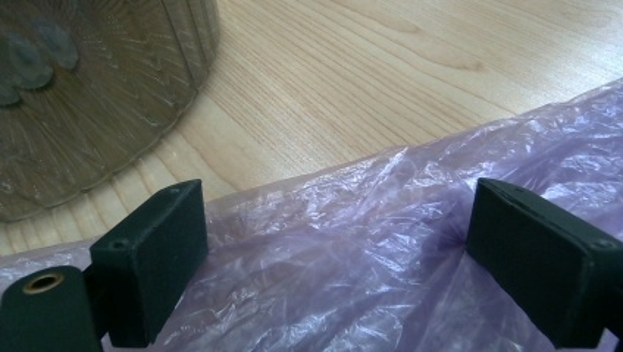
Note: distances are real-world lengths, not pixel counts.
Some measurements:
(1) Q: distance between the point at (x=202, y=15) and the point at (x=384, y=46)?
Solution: About 3.1 inches.
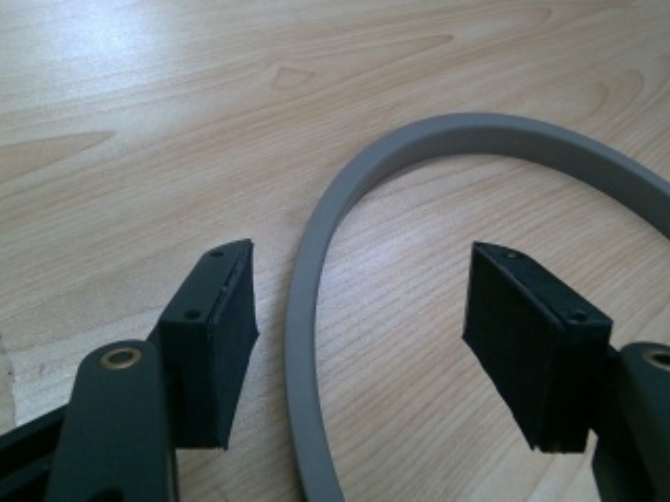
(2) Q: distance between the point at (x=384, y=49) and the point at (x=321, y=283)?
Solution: About 5.1 inches.
